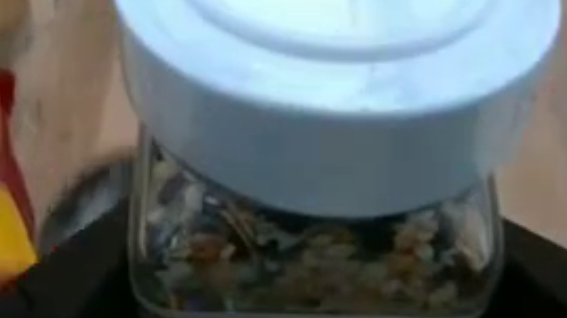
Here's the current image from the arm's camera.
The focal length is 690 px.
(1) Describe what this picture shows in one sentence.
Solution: A close-up of a clear jar with a large white lid, holding a mix of coarse brown, pale and dark bits, above a blurry light brown surface with a red and yellow object at the left edge.
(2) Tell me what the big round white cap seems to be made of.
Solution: White plastic
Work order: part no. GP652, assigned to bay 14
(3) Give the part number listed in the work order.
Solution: GP652
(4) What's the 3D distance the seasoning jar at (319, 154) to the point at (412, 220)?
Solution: Looks like 1.6 centimeters.
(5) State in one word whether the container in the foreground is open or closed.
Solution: Closed
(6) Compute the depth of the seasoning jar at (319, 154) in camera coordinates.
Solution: About 5.8 centimeters.
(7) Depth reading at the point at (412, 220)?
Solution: Close to 6.9 centimeters.
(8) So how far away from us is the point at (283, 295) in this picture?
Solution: Maybe 7.1 centimeters.
